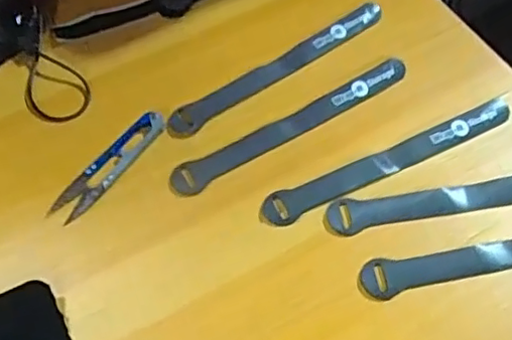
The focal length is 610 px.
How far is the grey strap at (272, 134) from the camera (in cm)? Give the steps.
Edges: (170, 188), (405, 70)
Physical size ≈ 19.3 cm
Size in the image = √((405 − 170)² + (188 − 70)²) = 263 px
Distance = focal length × physical size ÷ size in the image = 610 × 19.3 ÷ 263 = 44.8 cm
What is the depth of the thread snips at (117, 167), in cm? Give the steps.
Edges: (48, 216), (154, 111)
Physical size ≈ 10.4 cm
Size in the image = √((154 − 48)² + (216 − 111)²) = 149 px
Distance = focal length × physical size ÷ size in the image = 610 × 10.4 ÷ 149 = 42.6 cm
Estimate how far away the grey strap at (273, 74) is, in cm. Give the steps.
Edges: (167, 131), (381, 11)
Physical size ≈ 19.0 cm
Size in the image = √((381 − 167)² + (131 − 11)²) = 245 px
Distance = focal length × physical size ÷ size in the image = 610 × 19.0 ÷ 245 = 47.3 cm
